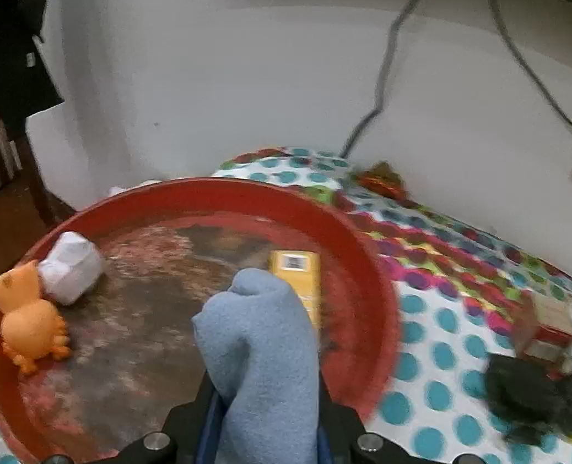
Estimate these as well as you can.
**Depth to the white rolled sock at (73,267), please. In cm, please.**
23.8 centimetres

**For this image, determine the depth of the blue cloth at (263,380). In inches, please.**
3.4 inches

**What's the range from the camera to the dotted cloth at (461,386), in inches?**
8.2 inches

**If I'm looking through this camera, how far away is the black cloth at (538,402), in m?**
0.158 metres

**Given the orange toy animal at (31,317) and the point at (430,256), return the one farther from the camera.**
the point at (430,256)

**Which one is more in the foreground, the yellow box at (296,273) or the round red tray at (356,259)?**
the yellow box

